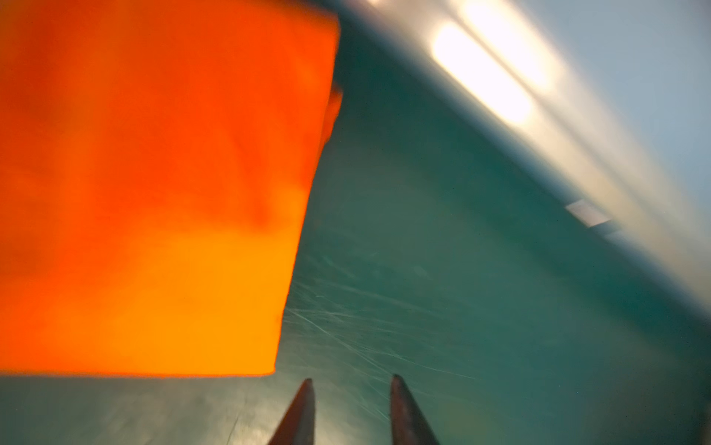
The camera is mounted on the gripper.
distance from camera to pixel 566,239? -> 10.2 inches
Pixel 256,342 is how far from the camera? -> 5.9 inches
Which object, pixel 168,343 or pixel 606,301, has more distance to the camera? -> pixel 606,301
